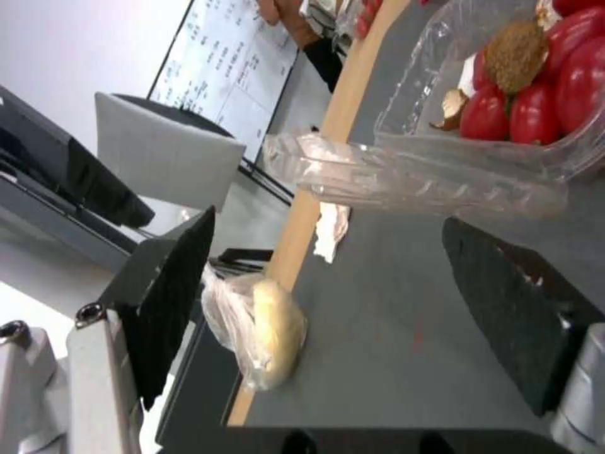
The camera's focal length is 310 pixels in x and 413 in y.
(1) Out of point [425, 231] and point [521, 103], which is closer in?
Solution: Point [521, 103] is nearer.
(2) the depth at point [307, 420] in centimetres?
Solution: It's about 26.2 centimetres away.
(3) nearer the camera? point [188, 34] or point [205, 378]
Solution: Looks like point [205, 378].
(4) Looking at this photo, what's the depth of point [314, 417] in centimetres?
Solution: It's 25.2 centimetres away.
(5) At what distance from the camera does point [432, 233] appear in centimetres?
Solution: 20.4 centimetres or so.
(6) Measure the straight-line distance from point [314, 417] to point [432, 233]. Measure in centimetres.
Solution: Straight line: 14.6 centimetres.
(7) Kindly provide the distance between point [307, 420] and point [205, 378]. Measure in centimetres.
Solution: Around 28.7 centimetres.
